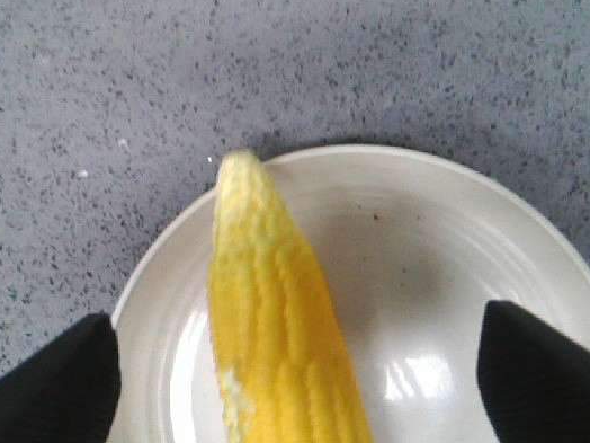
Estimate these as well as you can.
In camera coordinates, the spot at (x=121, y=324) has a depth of 8.4 inches.
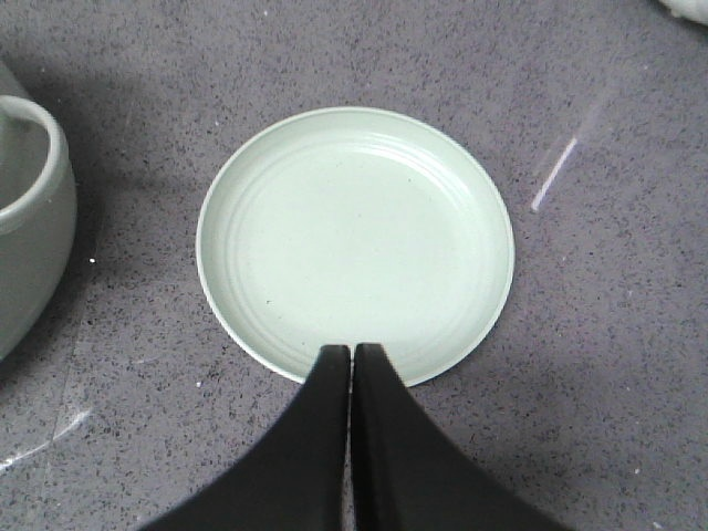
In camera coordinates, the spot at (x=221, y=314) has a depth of 12.4 inches.
